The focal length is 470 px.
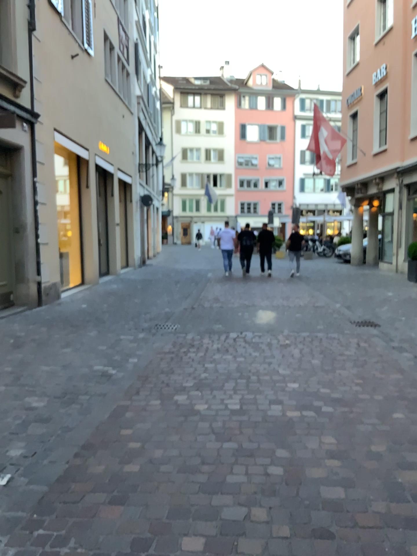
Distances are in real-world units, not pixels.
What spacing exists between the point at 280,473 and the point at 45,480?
4.16ft

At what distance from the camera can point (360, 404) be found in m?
3.54

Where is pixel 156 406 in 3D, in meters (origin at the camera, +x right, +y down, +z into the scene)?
(-0.39, 1.03, 3.60)

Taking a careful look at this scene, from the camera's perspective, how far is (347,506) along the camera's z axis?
220 cm

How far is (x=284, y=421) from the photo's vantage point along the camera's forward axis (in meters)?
3.22

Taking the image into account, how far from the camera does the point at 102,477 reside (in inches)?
99.5

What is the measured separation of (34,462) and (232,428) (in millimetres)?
1242

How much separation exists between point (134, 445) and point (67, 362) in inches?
83.8

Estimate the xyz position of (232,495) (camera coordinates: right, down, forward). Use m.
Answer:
(0.12, 1.10, 2.31)

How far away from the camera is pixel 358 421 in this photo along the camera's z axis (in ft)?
10.6

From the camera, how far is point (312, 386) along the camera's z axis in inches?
155

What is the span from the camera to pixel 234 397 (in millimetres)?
3727

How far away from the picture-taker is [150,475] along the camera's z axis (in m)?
2.53

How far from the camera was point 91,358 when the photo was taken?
16.3 feet

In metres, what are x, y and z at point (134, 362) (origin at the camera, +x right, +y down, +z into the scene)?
(-0.76, 0.94, 4.85)
